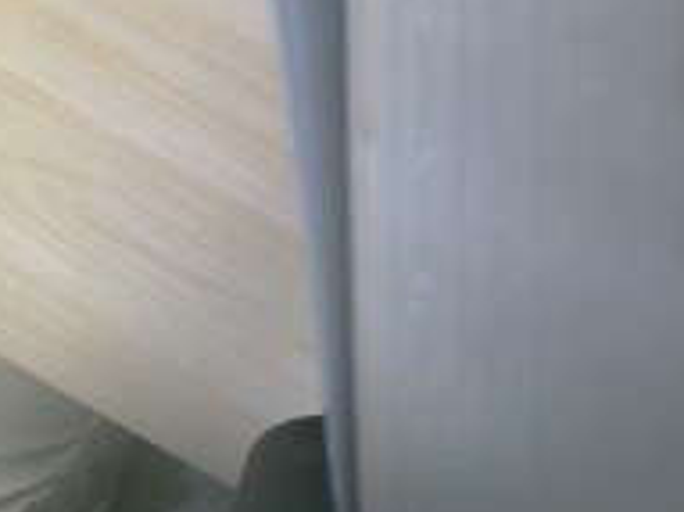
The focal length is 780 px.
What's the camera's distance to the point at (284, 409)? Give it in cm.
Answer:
32.8
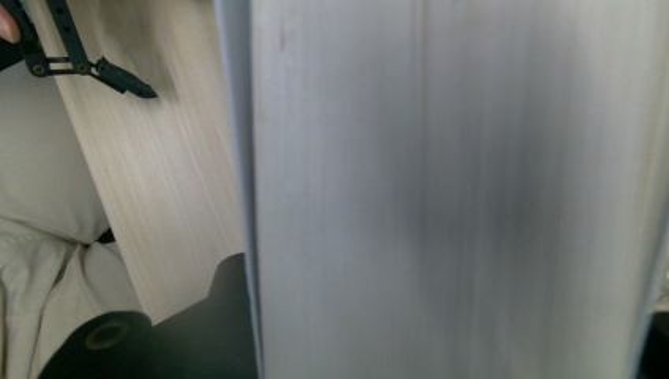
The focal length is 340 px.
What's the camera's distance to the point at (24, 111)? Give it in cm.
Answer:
34.8
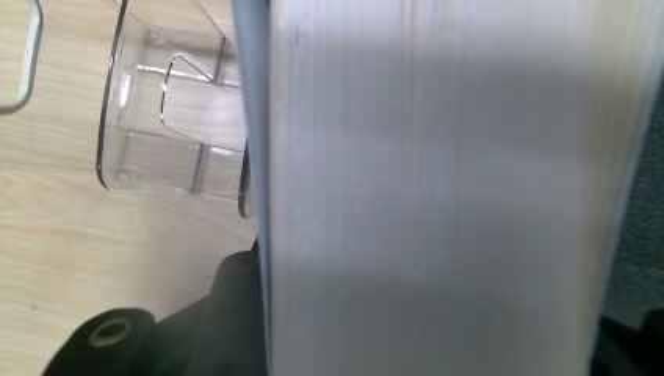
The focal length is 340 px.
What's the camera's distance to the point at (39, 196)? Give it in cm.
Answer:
30.7
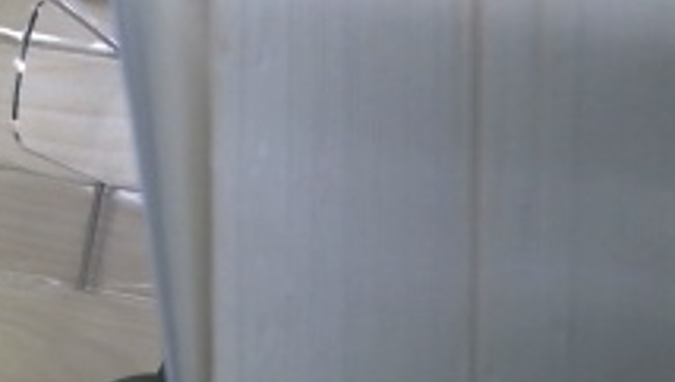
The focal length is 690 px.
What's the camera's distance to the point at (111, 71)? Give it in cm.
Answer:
29.6
